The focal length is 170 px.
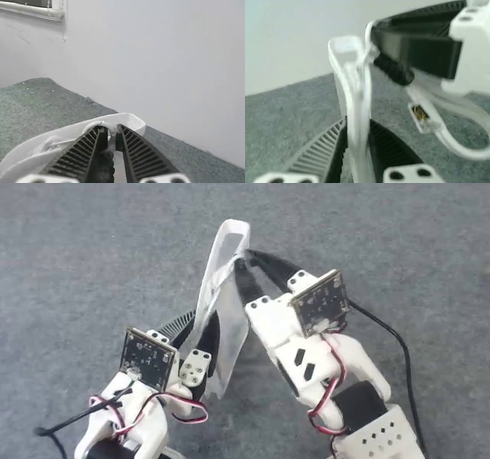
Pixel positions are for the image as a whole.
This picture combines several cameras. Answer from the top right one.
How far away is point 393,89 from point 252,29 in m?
0.37

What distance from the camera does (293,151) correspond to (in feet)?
1.03

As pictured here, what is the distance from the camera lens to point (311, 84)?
483mm

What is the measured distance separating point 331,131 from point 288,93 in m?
0.40

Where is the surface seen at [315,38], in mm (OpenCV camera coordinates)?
(-141, -149, 476)

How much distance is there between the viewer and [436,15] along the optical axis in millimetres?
108

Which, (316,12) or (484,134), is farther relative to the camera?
(316,12)

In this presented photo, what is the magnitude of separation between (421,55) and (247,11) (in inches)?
17.38

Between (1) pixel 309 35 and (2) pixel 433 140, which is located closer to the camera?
(2) pixel 433 140

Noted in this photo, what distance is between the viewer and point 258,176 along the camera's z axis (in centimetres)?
27.8

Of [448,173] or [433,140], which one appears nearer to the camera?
[448,173]

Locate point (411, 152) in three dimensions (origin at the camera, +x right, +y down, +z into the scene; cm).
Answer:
(2.3, 3.1, 8.8)

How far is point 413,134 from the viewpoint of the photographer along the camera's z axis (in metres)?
0.34

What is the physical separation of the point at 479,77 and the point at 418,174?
1.93 inches

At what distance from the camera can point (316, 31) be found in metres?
0.47

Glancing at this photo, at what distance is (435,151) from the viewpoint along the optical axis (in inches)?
12.00

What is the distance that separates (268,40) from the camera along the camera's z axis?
427 mm
